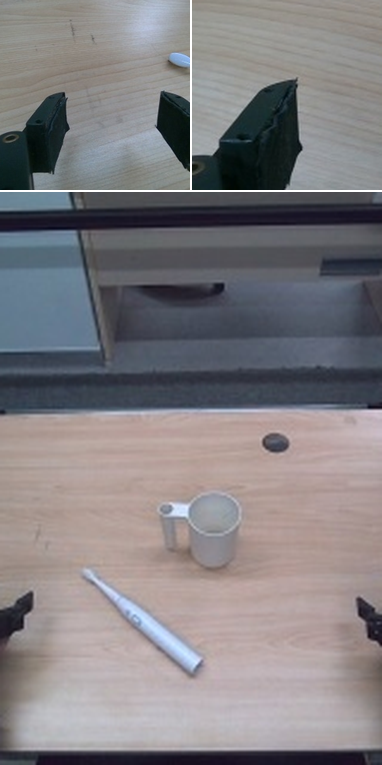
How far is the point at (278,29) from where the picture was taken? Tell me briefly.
It's about 18.6 cm away.
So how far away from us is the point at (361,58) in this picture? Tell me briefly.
I'd say 16.3 cm.
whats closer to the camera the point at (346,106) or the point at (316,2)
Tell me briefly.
The point at (346,106) is closer to the camera.
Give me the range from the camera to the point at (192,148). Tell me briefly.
Depth: 15.7 cm.
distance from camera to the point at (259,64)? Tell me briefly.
Approximately 17.5 cm.
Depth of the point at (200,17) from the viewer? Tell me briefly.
20.5 cm from the camera.
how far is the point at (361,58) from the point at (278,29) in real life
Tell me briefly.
Approximately 5.1 cm.
